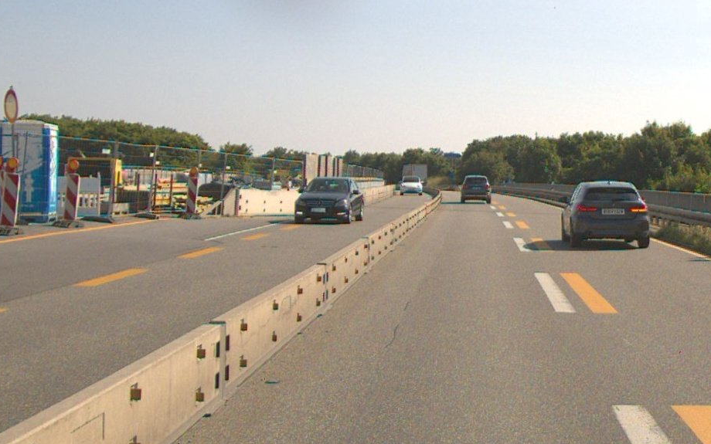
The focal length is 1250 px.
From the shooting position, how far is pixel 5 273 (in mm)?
19173

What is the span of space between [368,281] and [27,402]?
10281 mm

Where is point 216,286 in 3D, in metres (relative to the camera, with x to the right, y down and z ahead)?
(-1.93, 0.86, 18.07)

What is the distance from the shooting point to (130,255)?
2383 cm

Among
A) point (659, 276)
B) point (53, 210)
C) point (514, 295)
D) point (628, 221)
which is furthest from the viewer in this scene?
point (53, 210)

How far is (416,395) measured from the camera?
9014mm

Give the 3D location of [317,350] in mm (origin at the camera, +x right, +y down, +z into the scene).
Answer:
(-335, 1107, 11473)

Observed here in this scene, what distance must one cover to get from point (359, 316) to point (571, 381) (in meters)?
4.83

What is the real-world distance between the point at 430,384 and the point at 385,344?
2339 mm

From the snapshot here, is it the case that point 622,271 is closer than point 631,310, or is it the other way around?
point 631,310

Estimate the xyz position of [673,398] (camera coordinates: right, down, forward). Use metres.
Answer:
(2.27, 1.21, 8.77)

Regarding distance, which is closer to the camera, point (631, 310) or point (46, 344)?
point (46, 344)

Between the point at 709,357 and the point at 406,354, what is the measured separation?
2672mm

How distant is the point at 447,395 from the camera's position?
9.02m

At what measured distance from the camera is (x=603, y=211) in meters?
26.5

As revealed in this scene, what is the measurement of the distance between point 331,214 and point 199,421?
3265 cm

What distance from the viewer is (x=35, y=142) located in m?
30.5

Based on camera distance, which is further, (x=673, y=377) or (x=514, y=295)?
(x=514, y=295)

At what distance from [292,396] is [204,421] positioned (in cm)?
103

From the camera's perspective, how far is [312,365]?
1047 cm

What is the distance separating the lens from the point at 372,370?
10264 mm

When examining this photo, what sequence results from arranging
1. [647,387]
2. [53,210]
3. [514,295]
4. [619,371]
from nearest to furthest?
[647,387]
[619,371]
[514,295]
[53,210]

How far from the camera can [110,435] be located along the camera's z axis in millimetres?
6035
